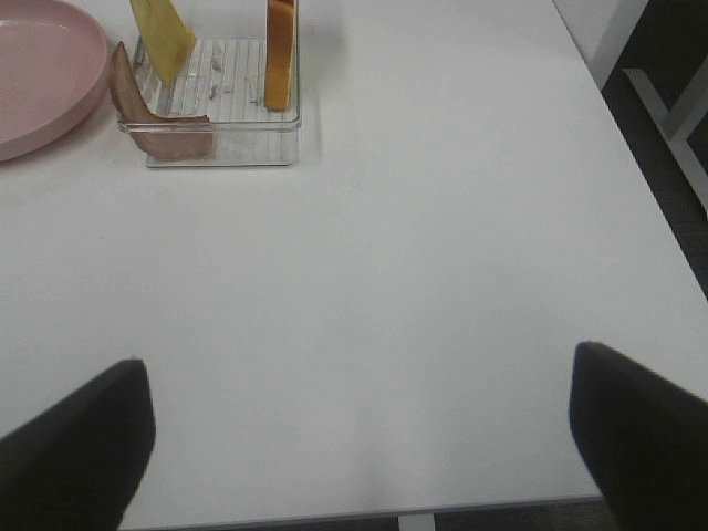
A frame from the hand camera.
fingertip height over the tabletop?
216 mm
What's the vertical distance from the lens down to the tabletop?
333 mm
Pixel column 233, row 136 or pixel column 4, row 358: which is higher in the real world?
pixel column 233, row 136
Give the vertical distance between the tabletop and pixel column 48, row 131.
21 mm
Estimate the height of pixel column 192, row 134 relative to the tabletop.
32 mm
